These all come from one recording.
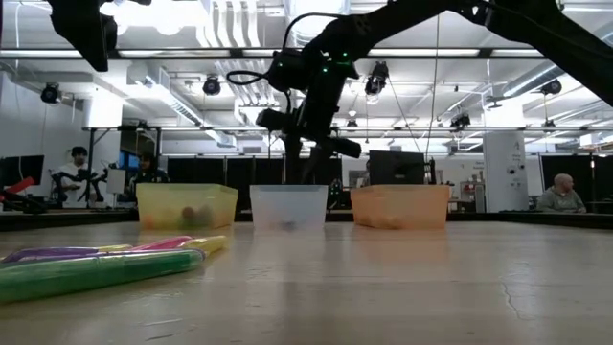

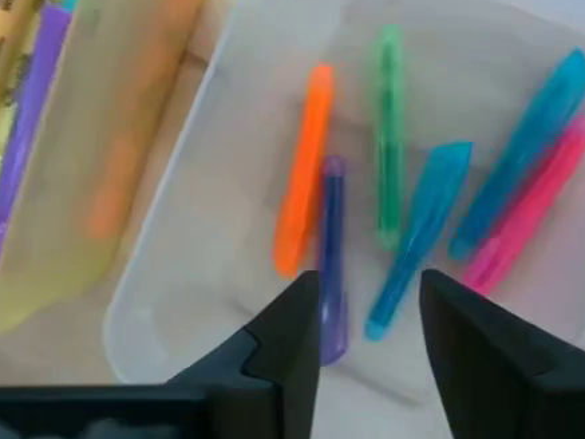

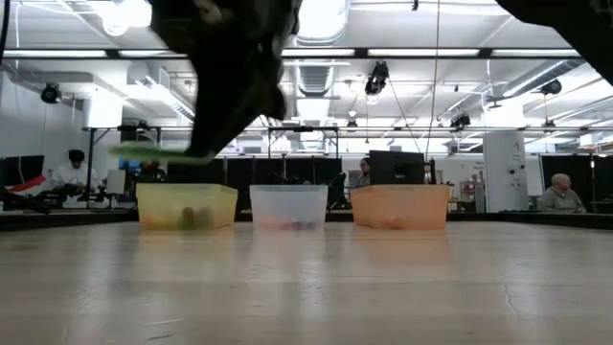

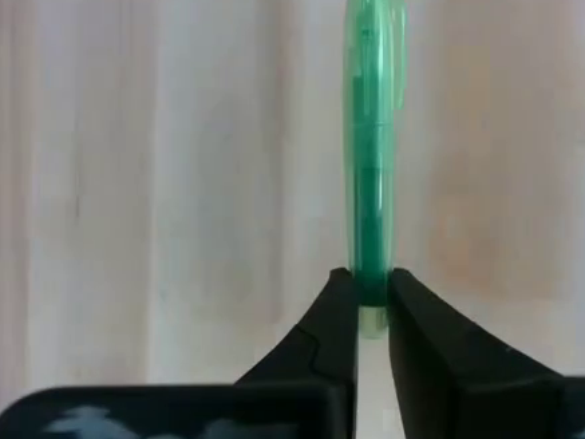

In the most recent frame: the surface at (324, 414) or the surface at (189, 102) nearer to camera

surface at (324, 414)

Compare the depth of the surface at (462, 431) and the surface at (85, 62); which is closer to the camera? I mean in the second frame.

surface at (462, 431)

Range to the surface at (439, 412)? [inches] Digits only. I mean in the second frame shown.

7.1

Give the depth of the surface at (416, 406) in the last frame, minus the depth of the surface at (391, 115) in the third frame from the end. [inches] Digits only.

-3.8

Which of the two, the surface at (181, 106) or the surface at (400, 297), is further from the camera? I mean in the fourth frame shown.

surface at (181, 106)

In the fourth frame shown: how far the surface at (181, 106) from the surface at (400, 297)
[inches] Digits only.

3.9

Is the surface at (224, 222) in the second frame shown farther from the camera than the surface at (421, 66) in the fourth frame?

yep

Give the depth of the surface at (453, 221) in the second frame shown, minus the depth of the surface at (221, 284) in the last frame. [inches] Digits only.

1.0

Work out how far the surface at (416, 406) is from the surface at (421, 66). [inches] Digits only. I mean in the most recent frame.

3.9

